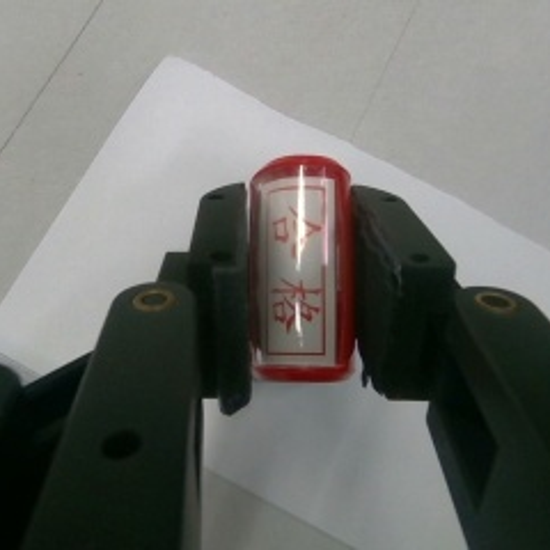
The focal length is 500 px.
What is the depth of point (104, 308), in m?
0.139
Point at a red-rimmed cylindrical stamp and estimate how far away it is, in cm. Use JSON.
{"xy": [301, 294], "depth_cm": 10.1}
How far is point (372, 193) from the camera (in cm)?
10.9
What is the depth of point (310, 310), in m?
0.101
